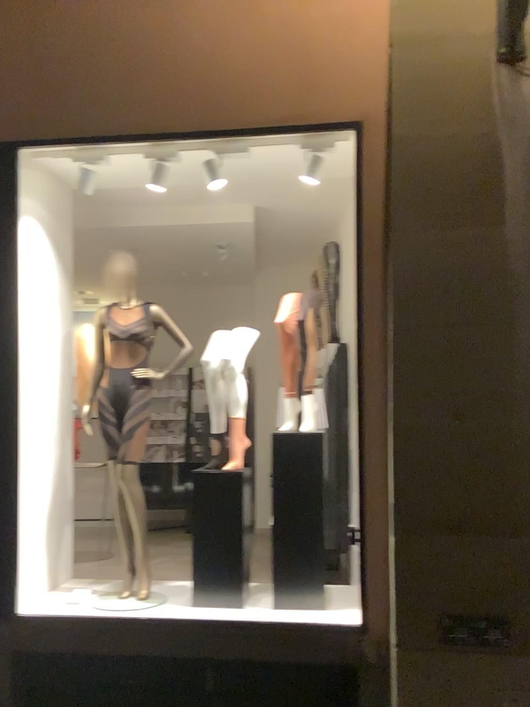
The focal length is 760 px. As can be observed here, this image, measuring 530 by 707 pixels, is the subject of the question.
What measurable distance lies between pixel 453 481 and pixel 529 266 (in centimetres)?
103

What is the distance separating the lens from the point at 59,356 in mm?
4479

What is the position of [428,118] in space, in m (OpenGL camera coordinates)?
(0.76, 1.09, -3.62)

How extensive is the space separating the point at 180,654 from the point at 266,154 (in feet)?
8.31

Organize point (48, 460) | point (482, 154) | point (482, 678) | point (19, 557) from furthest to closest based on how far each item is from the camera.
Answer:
point (48, 460) > point (19, 557) > point (482, 154) > point (482, 678)

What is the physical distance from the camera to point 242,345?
13.6 feet

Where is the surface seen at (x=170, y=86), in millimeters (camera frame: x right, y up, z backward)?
(-471, 1321, -3832)

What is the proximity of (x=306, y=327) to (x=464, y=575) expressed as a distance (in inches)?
59.2

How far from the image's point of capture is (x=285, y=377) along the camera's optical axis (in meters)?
4.11

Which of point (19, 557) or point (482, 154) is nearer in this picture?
point (482, 154)

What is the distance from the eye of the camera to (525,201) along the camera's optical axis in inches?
139

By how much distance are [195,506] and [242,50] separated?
229cm

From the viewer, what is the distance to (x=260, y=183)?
459 centimetres

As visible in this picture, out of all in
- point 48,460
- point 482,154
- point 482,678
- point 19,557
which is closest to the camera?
point 482,678

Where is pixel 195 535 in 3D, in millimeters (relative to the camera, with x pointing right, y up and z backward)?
(-361, -942, -3908)

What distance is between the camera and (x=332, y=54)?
12.2ft

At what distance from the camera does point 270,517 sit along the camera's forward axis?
3.84 meters

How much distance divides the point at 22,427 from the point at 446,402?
2.17 metres

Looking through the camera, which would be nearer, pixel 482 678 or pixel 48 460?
pixel 482 678

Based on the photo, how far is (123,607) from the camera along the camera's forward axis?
376cm

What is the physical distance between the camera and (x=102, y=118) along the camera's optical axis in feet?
12.7

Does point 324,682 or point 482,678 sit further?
point 324,682

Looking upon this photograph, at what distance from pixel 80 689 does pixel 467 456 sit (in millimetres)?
2210
